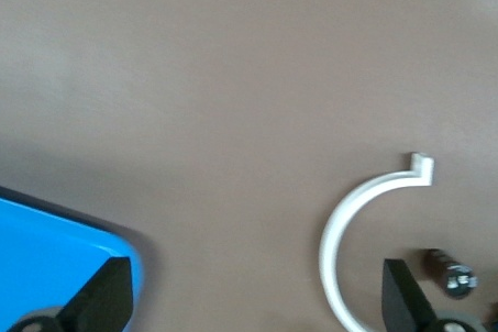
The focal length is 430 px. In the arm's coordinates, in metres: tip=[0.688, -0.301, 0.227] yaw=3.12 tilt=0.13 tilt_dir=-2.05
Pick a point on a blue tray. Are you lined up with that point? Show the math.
Blue tray: at (10, 259)
Spot straight below the gripper: (259, 197)
Gap right in the image ≈ -0.223 m
Gap up in the image ≈ -0.050 m
Image right, in the arm's axes = (cos(yaw), sin(yaw)) = (cos(3.12), sin(3.12)) = (-1.000, 0.022)
Image up, in the arm's axes = (-sin(yaw), cos(yaw)) = (-0.022, -1.000)
Move = gap right × image right + gap up × image up = -0.223 × (-1.000, 0.022) + (-0.050) × (-0.022, -1.000) = (0.224, 0.045) m
Goal = tip + move = (0.688, -0.301) + (0.224, 0.045) = (0.912, -0.256) m
Length of the move = √(0.224² + 0.045²) = 0.228 m
Lined up (within 0.02 m)? 0.228 ≥ 0.02, so no
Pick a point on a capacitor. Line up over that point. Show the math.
Capacitor: at (454, 276)
Spot straight below the gripper: (259, 197)
Gap right in the image ≈ 0.157 m
Gap up in the image ≈ -0.062 m
Image right, in the arm's axes = (cos(yaw), sin(yaw)) = (cos(3.12), sin(3.12)) = (-1.000, 0.022)
Image up, in the arm's axes = (-sin(yaw), cos(yaw)) = (-0.022, -1.000)
Move = gap right × image right + gap up × image up = 0.157 × (-1.000, 0.022) + (-0.062) × (-0.022, -1.000) = (-0.156, 0.065) m
Goal = tip + move = (0.688, -0.301) + (-0.156, 0.065) = (0.532, -0.236) m
Length of the move = √((-0.156)² + 0.065²) = 0.169 m
Lined up before moving (within 0.02 m)? 0.169 ≥ 0.02, so no
